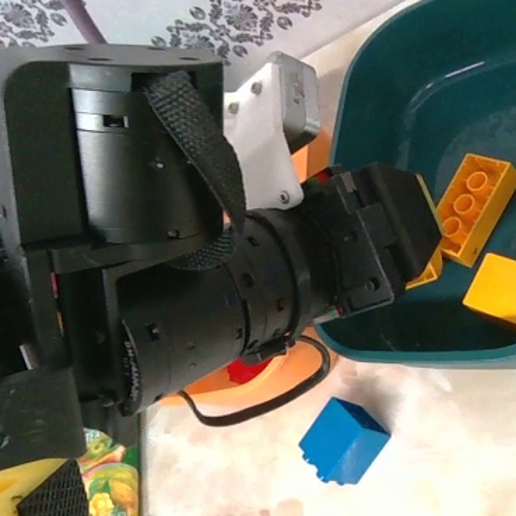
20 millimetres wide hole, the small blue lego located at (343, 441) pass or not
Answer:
No.
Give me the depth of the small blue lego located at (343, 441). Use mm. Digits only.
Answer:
324
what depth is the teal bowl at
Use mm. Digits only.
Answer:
387
